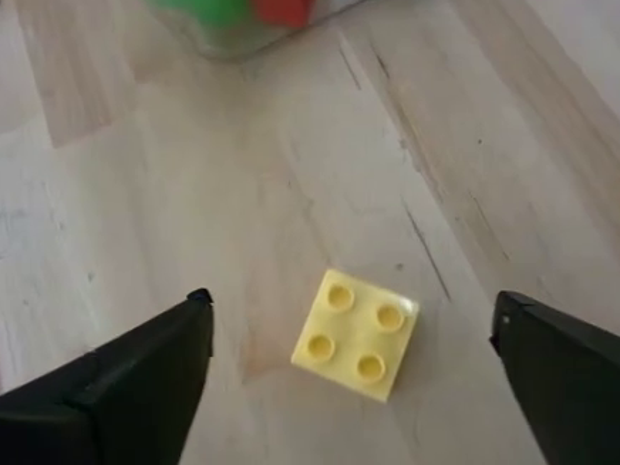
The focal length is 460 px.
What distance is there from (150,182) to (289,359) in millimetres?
89

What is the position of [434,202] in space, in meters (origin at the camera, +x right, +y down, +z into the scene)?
(0.045, -0.011, 0.165)

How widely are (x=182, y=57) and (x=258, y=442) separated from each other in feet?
0.513

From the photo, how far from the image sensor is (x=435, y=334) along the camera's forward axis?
15.4 cm

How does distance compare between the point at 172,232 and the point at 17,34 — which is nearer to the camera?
the point at 172,232

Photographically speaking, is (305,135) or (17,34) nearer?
(305,135)

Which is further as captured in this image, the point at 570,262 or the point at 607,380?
the point at 570,262

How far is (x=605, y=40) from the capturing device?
0.558ft

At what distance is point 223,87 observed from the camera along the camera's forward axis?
0.191 m

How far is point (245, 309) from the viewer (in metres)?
0.166

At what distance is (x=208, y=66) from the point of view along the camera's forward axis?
7.67 inches

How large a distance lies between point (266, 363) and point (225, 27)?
14.0 cm

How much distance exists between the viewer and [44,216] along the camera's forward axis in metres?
0.189

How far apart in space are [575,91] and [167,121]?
0.159m

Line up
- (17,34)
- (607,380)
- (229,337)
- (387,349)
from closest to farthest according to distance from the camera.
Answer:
1. (607,380)
2. (387,349)
3. (229,337)
4. (17,34)

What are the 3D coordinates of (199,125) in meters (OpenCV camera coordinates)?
(-0.045, -0.043, 0.188)

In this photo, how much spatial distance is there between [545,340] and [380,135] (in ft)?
0.350

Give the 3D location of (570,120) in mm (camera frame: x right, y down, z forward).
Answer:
(95, -41, 164)

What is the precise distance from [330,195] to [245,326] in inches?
2.23

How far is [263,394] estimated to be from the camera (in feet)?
0.517

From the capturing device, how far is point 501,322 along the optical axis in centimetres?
10.4

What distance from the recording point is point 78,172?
0.192 meters

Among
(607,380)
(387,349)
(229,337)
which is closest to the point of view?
(607,380)
